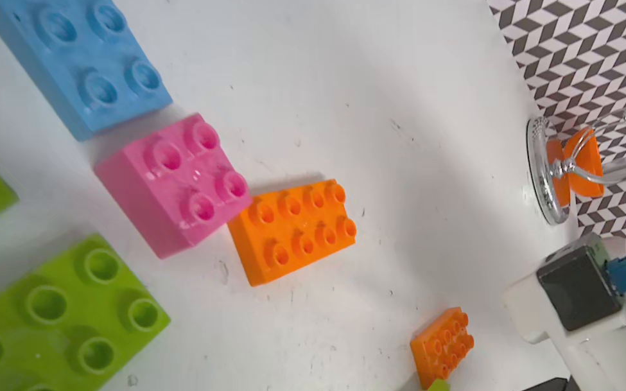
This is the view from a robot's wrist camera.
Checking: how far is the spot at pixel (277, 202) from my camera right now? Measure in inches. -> 8 in.
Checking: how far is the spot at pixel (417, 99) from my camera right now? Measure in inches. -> 14 in.
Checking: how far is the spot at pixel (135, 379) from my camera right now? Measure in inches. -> 5 in.
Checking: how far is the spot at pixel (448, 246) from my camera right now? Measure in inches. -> 13 in.
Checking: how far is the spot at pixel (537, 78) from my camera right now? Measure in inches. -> 25 in.
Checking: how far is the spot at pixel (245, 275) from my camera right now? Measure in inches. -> 7 in.
